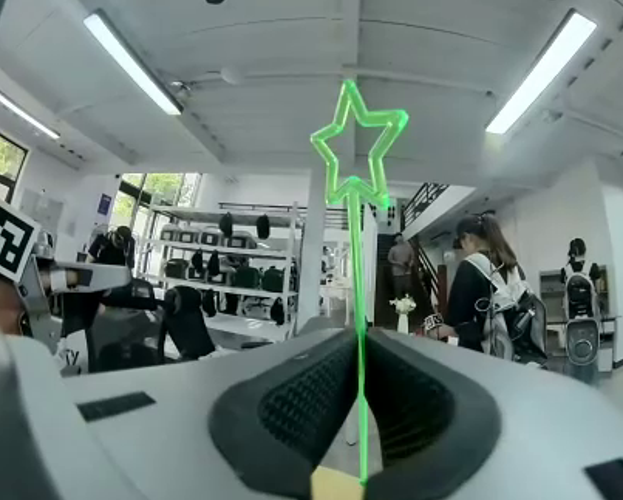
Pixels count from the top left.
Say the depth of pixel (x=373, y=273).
15.8ft.
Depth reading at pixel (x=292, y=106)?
7.5ft.
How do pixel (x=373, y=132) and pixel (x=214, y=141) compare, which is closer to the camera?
Pixel (x=373, y=132).
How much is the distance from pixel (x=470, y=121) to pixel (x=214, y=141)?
11.2ft.
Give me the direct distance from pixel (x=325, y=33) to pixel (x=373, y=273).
14.0ft.
